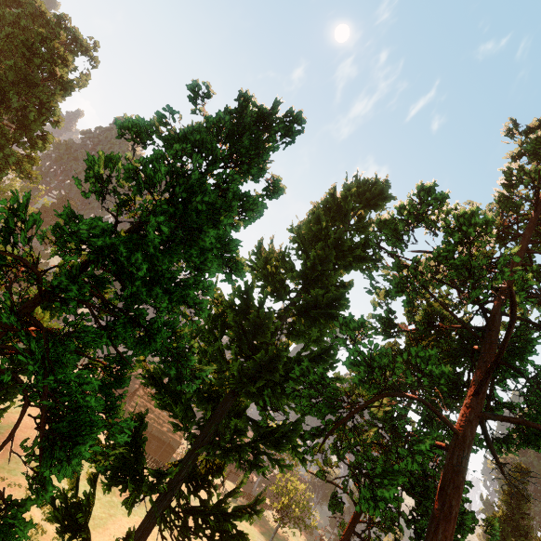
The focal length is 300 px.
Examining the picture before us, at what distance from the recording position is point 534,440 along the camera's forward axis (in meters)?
15.2

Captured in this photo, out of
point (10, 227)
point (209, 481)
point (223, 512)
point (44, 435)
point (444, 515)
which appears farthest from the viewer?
point (209, 481)

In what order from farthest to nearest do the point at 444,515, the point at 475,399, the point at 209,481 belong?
1. the point at 209,481
2. the point at 475,399
3. the point at 444,515

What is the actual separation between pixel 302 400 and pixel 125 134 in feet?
35.4

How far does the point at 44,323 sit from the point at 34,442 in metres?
3.75

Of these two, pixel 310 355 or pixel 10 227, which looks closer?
pixel 10 227

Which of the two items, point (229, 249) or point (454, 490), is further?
point (454, 490)

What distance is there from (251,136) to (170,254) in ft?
15.3

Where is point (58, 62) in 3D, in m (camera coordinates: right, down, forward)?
(-17.04, -16.71, 23.59)

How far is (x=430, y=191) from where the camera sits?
40.7 ft

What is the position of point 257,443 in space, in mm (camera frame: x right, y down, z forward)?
(-505, 7006, 12355)

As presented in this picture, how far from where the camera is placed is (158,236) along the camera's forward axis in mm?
6387

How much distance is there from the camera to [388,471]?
10992mm

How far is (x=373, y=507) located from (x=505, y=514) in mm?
43235

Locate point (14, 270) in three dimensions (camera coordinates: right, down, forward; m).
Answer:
(-7.48, -0.04, 8.84)

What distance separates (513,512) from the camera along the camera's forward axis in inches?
1488

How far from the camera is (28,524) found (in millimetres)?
6359

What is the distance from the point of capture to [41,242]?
9.00 m

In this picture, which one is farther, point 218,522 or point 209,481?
point 209,481

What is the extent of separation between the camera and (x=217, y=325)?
15361 mm

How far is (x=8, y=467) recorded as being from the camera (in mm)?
28939

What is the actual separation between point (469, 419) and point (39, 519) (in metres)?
33.6

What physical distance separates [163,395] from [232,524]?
6.89m
